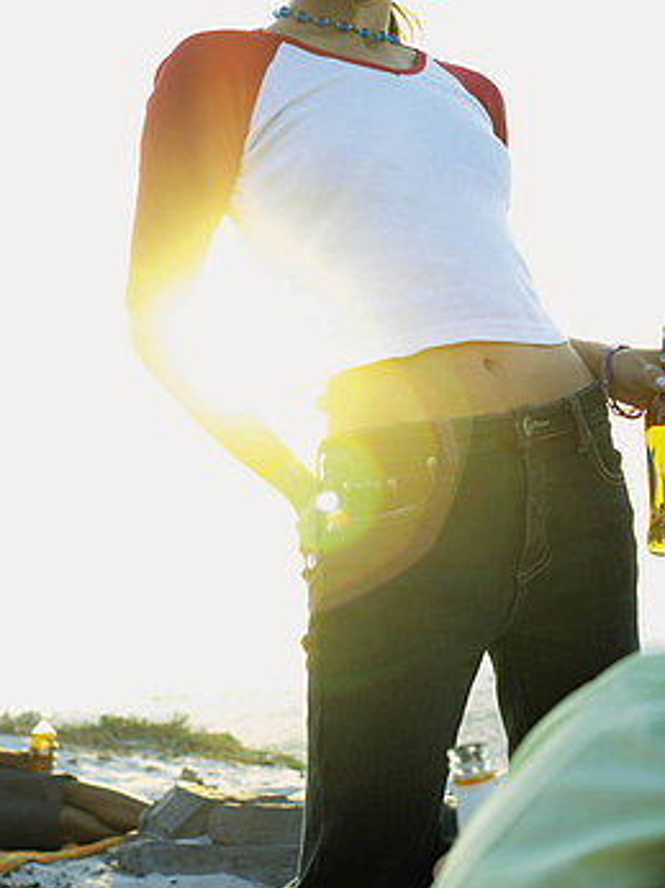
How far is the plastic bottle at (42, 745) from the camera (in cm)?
844.5
